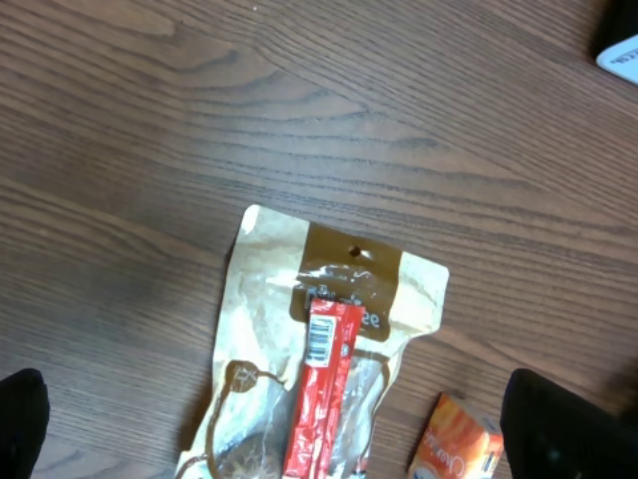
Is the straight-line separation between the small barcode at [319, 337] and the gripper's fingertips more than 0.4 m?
no
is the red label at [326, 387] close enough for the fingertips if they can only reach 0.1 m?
no
